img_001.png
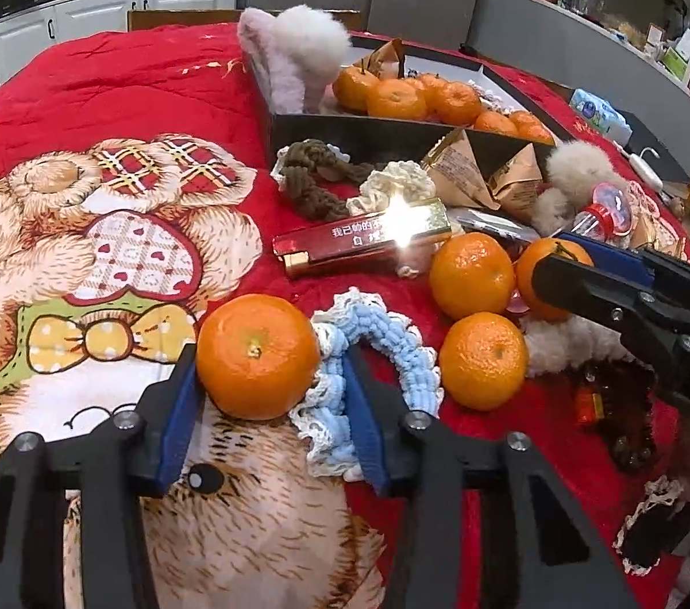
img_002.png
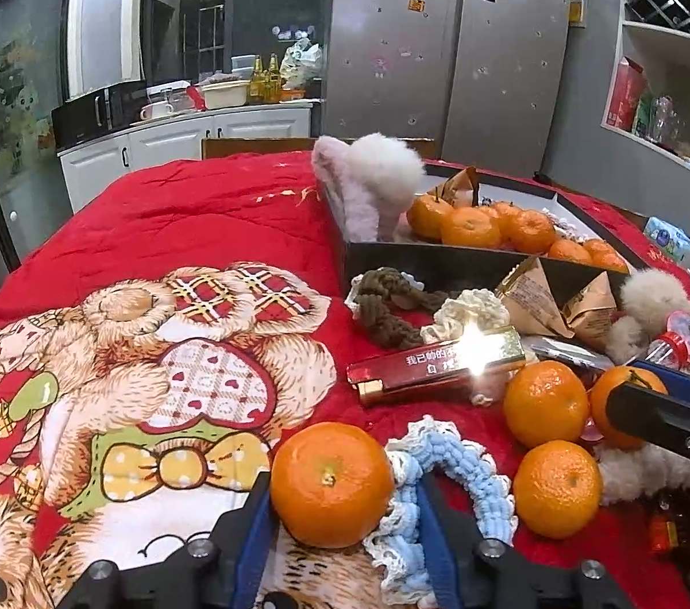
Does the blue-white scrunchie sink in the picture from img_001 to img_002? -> yes
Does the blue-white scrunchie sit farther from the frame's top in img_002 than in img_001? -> yes
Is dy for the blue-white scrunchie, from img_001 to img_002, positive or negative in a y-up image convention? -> negative
